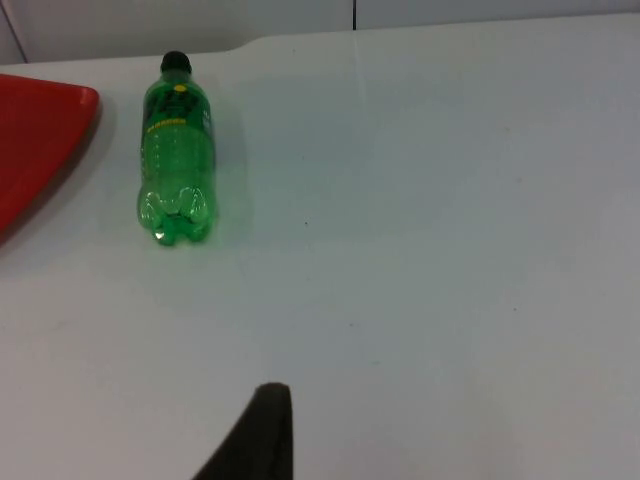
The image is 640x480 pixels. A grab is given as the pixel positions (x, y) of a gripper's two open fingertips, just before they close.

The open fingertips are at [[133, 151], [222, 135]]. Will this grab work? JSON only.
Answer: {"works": true}

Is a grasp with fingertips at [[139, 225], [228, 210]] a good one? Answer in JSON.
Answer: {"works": false, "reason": "off_balance"}

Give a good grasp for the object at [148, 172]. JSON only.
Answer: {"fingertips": [[135, 136], [223, 128]]}

